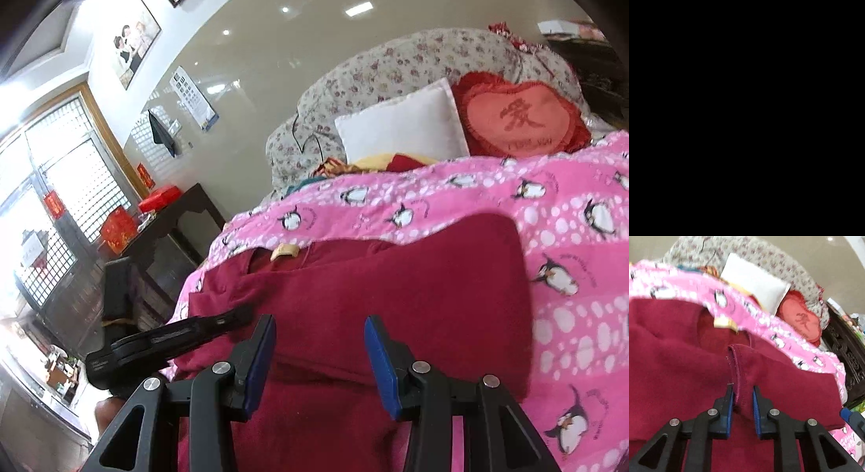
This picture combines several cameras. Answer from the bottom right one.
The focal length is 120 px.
What is the distance between the camera and the pink penguin blanket at (695, 287)? -> The camera is 21.5 centimeters from the pink penguin blanket at (695, 287).
If I'm looking through this camera, how far away is the tan neck label at (723, 323)? -> Somewhere near 20.0 centimeters.
what depth is the dark red fleece garment at (663, 368) at -> Around 11.1 centimeters.
If I'm looking through this camera, how far away is pixel (708, 335)? -> Around 17.1 centimeters.
Tell me the distance between the pink penguin blanket at (695, 287) and pixel (828, 269). -> Around 136.6 centimeters.
depth from camera for pixel (840, 332) -> That's 94.8 centimeters.
How far away does pixel (791, 261) sit from the point where this was shot? -> About 63.7 centimeters from the camera.
